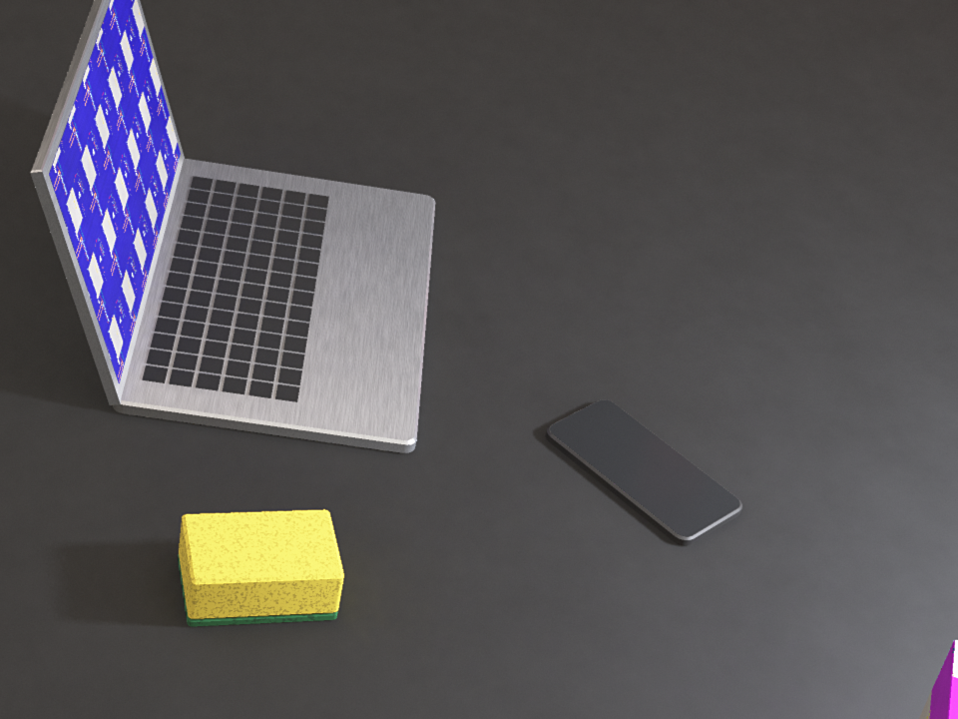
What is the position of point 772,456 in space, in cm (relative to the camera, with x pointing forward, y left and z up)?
(150.1, -21.8, -7.2)

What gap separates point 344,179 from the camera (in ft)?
5.562

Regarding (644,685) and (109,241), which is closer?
(644,685)

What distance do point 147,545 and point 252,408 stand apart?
148mm

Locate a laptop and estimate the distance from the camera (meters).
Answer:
(228,266), 1.553 meters

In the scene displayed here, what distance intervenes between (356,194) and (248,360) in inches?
9.59

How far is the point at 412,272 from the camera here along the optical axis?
158.8 centimetres

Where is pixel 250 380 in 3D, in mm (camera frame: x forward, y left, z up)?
(1453, 164, -15)

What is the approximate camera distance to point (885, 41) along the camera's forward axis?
2048 mm

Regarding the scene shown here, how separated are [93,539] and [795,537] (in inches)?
19.29

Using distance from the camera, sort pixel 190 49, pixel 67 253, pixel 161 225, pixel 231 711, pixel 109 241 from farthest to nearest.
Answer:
pixel 190 49, pixel 161 225, pixel 109 241, pixel 67 253, pixel 231 711

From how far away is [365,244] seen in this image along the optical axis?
1607mm

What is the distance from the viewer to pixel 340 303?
1542mm

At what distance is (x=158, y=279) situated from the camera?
1528mm

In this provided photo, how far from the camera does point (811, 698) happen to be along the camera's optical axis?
131.4 cm

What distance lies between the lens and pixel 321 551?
4.227 feet

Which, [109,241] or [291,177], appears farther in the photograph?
[291,177]
